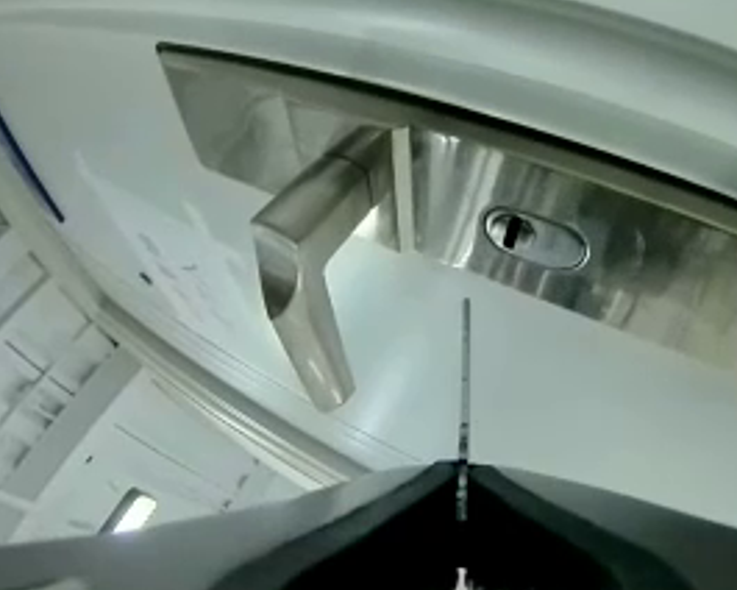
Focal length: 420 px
Need to know the nearer one: the steel lock plate at pixel [732, 290] or pixel [162, 70].

steel lock plate at pixel [732, 290]

How much farther off is pixel [209, 101] than the lever handle at pixel [307, 274], in meters? Leave out the unit.

0.046

Does pixel [607, 18] lie farther from the camera than the keyhole at pixel [538, 240]? (Y/N)

N

What's the distance from my viewpoint to pixel [632, 374], in meters? Leave out the unit.

0.169

quick q: pixel [513, 274] farther from cam than pixel [215, 218]? (Y/N)

N

distance camera pixel [616, 374]
I need it in meters. Leave out the unit.

0.176

